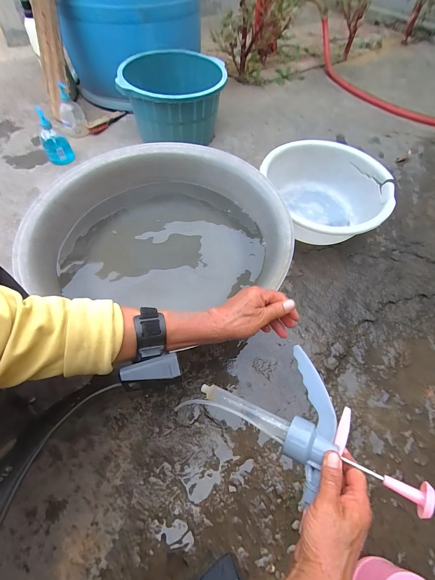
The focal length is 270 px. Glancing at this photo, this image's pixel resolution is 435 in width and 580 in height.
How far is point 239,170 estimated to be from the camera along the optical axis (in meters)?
0.706

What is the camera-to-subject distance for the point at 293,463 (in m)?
0.524

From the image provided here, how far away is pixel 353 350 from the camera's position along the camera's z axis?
0.675 metres

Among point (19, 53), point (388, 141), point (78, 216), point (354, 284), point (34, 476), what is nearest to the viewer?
point (34, 476)

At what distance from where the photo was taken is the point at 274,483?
50.6 centimetres

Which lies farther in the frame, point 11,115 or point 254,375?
point 11,115

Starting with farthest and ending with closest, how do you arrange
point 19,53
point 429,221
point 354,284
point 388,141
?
1. point 19,53
2. point 388,141
3. point 429,221
4. point 354,284

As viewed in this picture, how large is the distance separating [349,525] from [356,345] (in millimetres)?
487

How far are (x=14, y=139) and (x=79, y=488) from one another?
119.5 cm

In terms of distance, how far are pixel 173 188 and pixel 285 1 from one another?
1.417 m

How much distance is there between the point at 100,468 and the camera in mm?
504

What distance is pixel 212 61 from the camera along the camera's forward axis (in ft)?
3.460

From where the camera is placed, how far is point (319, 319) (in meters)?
0.699

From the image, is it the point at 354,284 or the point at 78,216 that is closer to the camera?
the point at 78,216

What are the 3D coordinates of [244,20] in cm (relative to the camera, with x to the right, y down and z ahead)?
(12.0, -117.8, 117.7)

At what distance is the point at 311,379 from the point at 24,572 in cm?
54.8

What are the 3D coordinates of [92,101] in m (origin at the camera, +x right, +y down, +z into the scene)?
(-0.543, -0.821, 1.172)

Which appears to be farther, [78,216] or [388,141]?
[388,141]

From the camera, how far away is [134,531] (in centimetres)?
46.3

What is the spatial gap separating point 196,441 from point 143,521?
0.493ft

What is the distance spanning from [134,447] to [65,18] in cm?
134.9

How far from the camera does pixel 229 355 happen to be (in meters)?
0.620

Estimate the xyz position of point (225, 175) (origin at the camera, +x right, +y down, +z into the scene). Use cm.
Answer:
(2.1, -30.7, 72.5)
